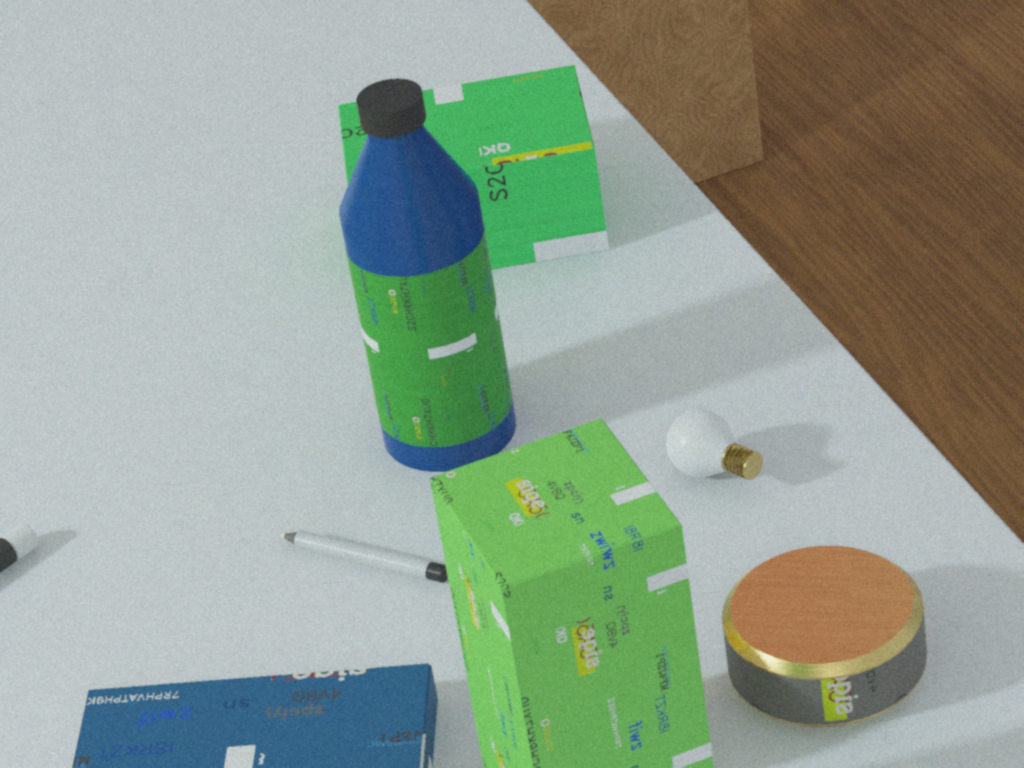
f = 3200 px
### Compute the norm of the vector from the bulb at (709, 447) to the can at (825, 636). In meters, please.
0.16 metres

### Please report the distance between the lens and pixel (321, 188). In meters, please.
1.73 metres

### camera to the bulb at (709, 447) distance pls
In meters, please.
1.46 metres

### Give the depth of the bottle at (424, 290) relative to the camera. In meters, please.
1.45 metres

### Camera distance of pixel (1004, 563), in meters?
1.40 metres

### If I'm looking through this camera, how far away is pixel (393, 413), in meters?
1.50 metres

